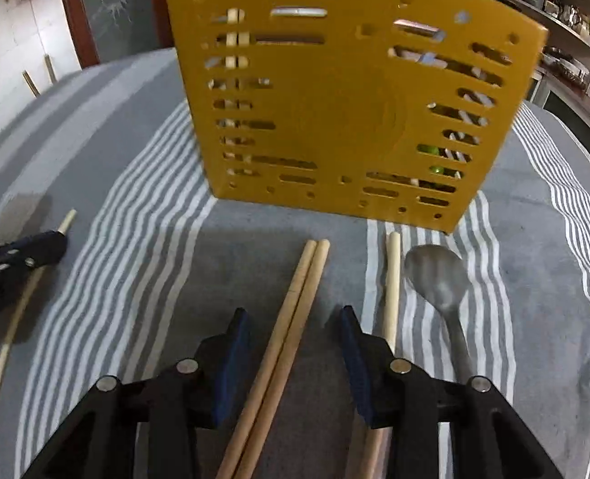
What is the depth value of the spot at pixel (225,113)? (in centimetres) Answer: Roughly 11.5 centimetres
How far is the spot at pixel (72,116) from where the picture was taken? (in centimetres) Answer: Roughly 24.1 centimetres
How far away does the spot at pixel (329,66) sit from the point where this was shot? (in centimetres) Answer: Roughly 9.0 centimetres
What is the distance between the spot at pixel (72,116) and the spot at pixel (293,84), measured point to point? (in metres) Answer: Roughly 0.325 metres
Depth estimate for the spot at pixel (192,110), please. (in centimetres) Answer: Roughly 11.4 centimetres
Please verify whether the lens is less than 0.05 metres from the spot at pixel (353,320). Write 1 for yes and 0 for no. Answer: 0
